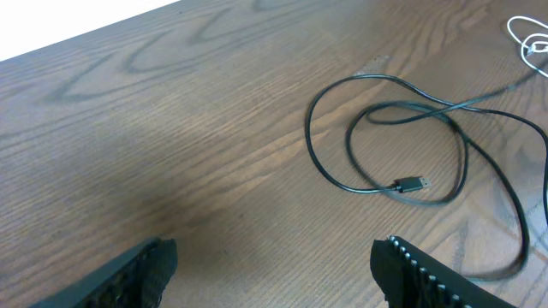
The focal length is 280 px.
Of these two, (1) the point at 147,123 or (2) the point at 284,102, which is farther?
(2) the point at 284,102

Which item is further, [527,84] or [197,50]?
[527,84]

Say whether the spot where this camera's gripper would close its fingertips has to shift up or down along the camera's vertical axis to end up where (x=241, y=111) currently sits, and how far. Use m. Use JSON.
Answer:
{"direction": "up", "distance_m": 0.088}

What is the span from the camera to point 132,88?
361mm

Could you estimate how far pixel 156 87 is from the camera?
36.6 cm

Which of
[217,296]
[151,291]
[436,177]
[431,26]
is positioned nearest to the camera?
[151,291]

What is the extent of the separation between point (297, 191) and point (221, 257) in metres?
0.105

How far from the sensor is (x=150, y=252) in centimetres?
8.6

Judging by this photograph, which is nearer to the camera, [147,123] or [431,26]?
[147,123]

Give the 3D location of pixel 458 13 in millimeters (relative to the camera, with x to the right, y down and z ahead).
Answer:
(353, -274, 534)

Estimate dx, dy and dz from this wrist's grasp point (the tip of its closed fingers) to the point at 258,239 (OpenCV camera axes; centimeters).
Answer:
(-1.7, 5.1, 18.2)

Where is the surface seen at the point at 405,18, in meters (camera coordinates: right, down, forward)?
(0.237, -0.250, 0.508)

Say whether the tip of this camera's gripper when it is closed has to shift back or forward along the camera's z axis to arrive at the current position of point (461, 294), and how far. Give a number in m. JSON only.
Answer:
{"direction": "back", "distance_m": 0.036}

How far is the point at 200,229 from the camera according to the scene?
10.88 inches

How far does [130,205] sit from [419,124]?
1.204ft

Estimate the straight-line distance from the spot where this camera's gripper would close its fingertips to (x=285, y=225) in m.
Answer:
0.196

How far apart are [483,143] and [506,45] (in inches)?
10.07

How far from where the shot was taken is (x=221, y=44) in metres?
0.421

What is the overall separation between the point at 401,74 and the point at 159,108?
35.2 centimetres

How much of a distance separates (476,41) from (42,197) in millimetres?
675

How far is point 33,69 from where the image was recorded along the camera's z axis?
14.28 inches

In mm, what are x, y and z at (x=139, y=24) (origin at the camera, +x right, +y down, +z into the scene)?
(-213, -202, 430)

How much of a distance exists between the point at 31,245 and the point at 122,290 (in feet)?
0.873

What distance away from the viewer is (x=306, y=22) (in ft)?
1.547

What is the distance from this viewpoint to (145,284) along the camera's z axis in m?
0.083

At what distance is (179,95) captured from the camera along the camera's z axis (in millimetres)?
362

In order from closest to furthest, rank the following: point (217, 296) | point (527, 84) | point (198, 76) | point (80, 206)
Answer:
point (217, 296) < point (80, 206) < point (198, 76) < point (527, 84)
